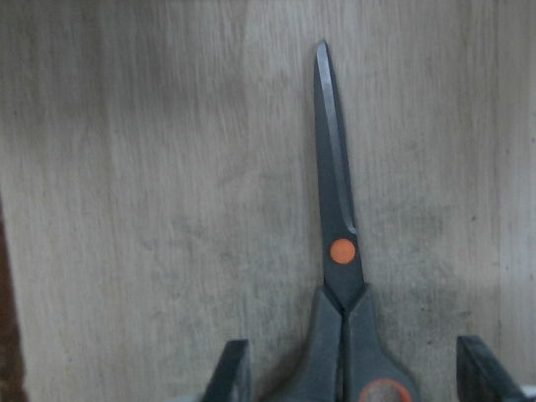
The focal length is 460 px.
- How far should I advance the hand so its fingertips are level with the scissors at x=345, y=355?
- 0.9 inches.
